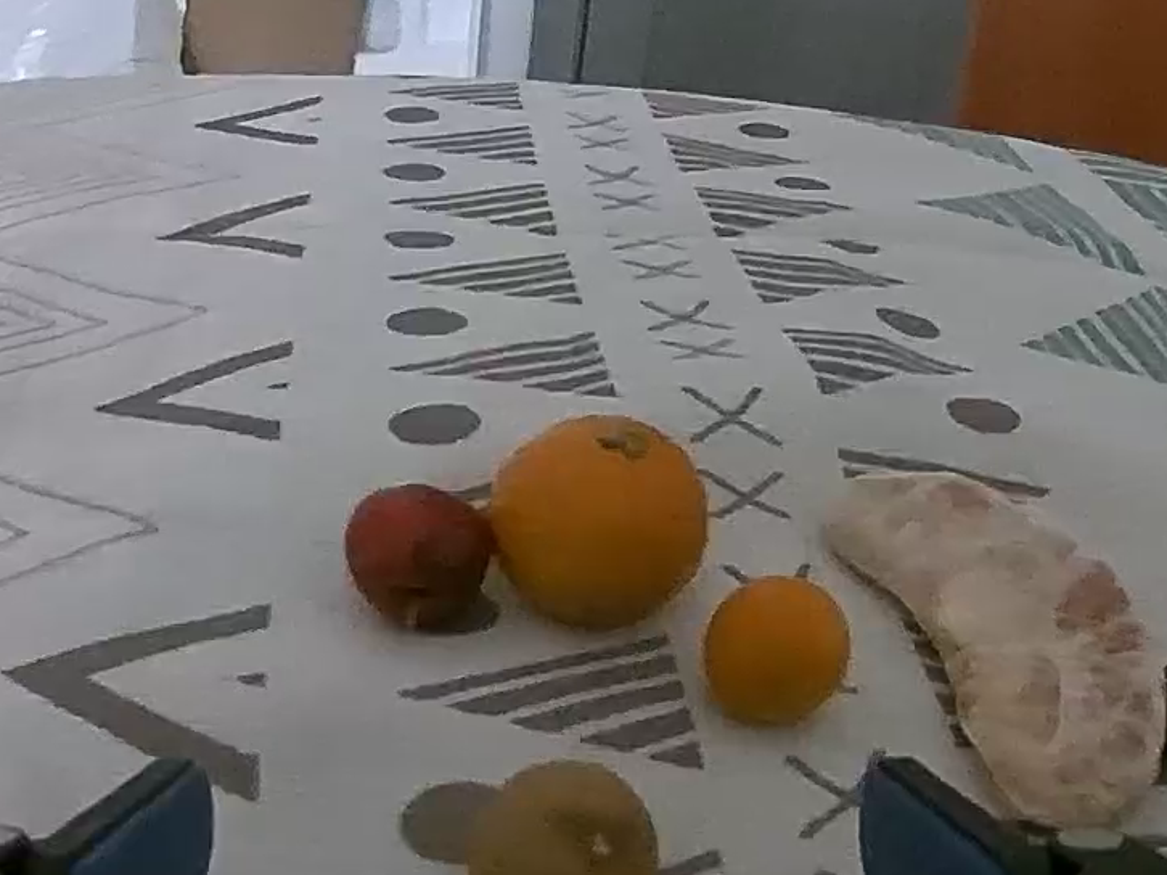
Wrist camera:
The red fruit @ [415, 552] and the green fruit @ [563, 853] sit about 0.07 meters from each other.
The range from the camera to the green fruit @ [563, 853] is 0.16 meters.
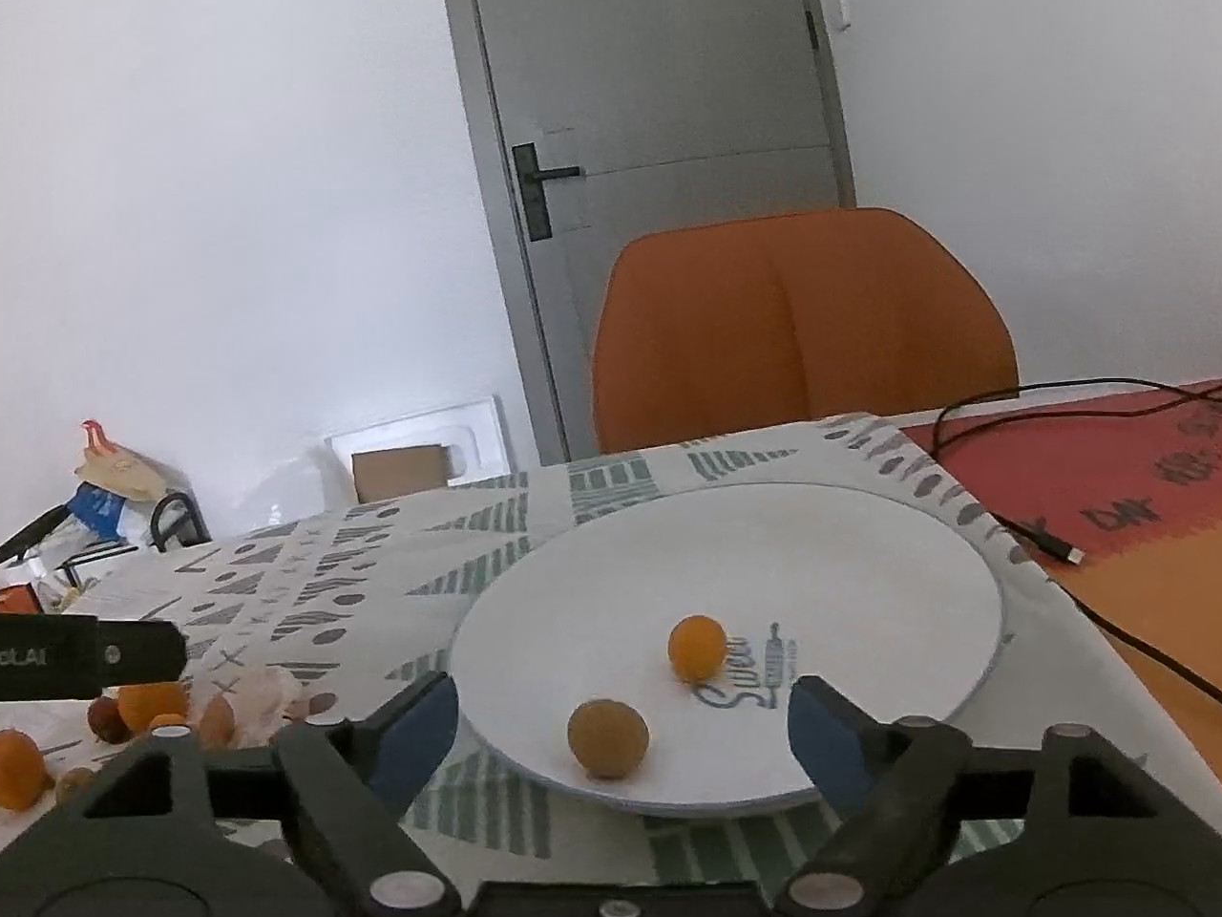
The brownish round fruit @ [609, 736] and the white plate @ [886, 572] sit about 0.14 meters from each other.
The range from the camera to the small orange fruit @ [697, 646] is 0.27 meters.
